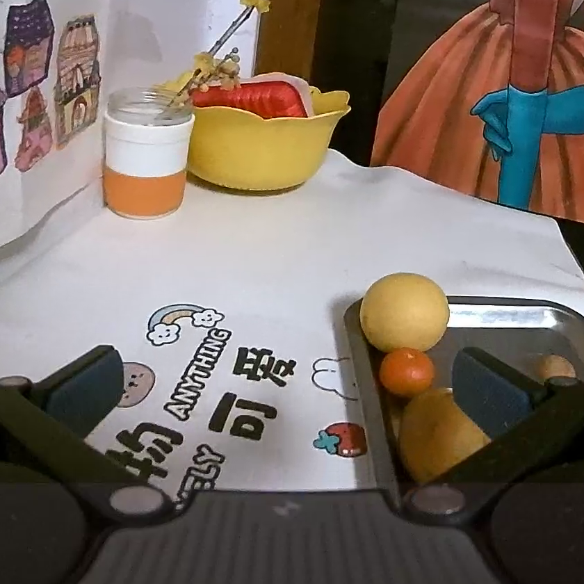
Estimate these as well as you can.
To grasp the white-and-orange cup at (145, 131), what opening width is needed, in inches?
The white-and-orange cup at (145, 131): about 3.0 inches.
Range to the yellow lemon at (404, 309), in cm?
Estimated at 31.7 centimeters.
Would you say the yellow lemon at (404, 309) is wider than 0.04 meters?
yep
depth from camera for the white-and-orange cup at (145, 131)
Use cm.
It's roughly 43.3 centimeters from the lens.
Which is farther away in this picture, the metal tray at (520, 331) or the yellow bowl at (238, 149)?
The yellow bowl, it's more distant.
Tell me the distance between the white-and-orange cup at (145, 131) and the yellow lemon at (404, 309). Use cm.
Approximately 26.6 centimeters.
